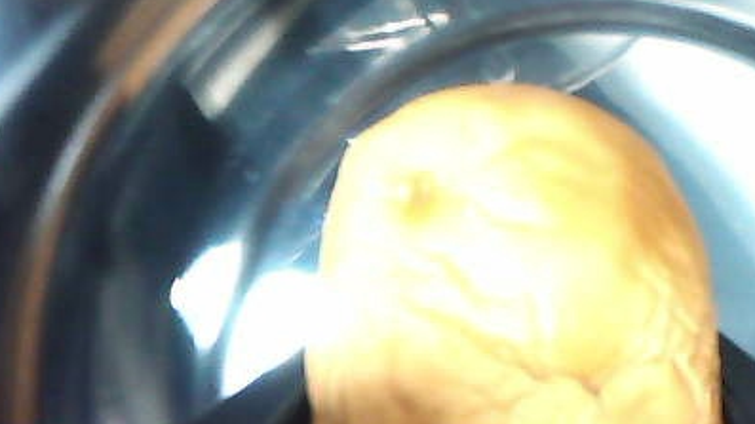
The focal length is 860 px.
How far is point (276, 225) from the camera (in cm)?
15.6
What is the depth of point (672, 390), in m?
0.087
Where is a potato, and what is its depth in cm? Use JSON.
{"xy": [514, 364], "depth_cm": 8.3}
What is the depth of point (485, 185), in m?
0.089
